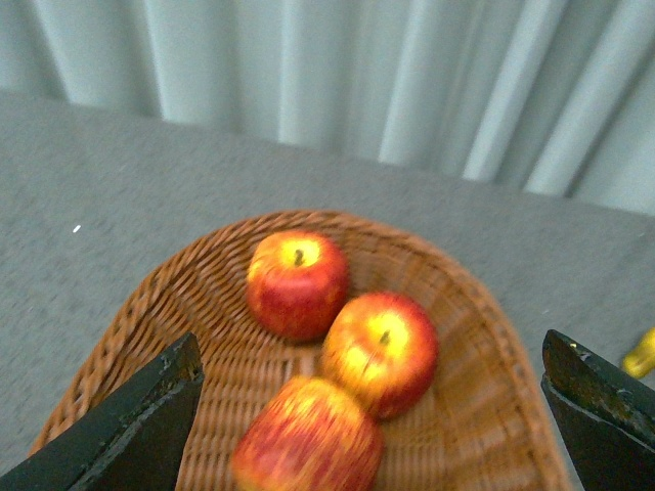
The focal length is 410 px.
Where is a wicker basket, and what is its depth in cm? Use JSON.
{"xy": [478, 434], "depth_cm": 23.1}
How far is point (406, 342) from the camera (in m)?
0.23
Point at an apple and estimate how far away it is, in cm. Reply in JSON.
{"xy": [312, 440], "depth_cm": 17.9}
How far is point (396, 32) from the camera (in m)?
0.45
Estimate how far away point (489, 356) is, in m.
0.25
